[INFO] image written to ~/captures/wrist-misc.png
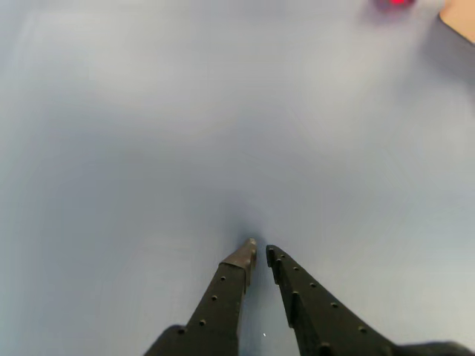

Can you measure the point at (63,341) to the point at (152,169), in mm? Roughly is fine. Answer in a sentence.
The point at (152,169) lies at a distance from the point at (63,341) of about 136mm.
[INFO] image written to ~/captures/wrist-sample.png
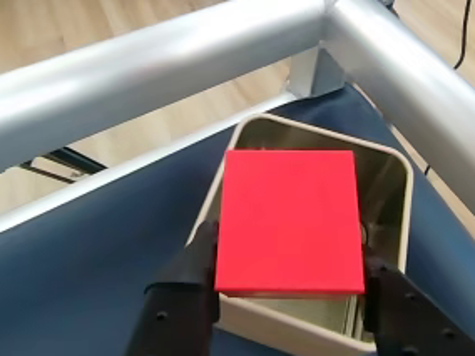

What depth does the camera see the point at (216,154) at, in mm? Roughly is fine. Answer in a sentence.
The camera sees the point at (216,154) at a depth of 246mm.
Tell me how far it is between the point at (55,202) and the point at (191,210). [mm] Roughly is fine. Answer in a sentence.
The Euclidean distance from the point at (55,202) to the point at (191,210) measures 74mm.
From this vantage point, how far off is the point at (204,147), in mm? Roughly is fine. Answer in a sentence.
The photo places the point at (204,147) at a depth of 246mm.
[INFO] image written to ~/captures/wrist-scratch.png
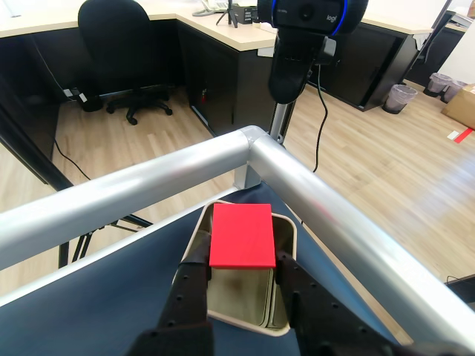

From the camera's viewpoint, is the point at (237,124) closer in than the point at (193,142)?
yes
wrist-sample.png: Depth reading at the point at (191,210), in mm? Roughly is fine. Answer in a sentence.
From where the picture was taken, the point at (191,210) is about 236mm away.
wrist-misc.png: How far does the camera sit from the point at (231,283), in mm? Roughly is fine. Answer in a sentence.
In camera coordinates, the point at (231,283) has a depth of 82mm.
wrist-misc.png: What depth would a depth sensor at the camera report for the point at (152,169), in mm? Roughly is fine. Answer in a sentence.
The camera is separated from the point at (152,169) by 136mm.
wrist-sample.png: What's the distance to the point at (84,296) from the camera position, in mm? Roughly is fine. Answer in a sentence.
The depth at the point at (84,296) is 224mm.
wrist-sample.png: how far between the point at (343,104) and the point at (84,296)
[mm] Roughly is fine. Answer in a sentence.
The point at (343,104) and the point at (84,296) are 182mm apart.
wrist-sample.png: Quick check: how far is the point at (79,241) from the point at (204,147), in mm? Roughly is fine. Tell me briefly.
Straight-line distance, the point at (79,241) to the point at (204,147): 81mm.
